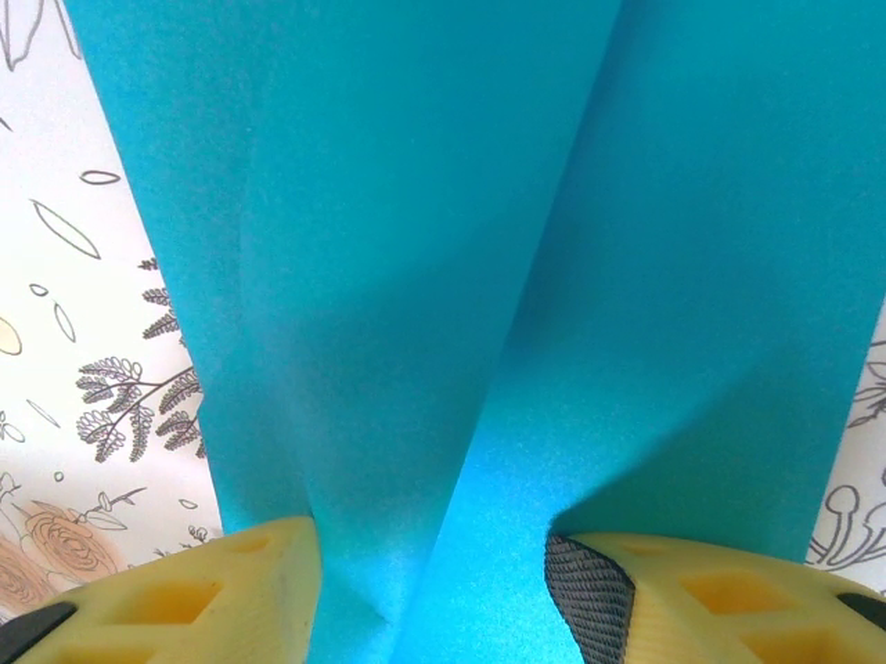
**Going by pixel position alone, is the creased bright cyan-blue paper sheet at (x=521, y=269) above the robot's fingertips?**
Yes

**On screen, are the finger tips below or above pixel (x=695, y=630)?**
Above

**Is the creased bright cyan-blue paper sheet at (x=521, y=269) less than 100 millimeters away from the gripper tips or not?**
Yes

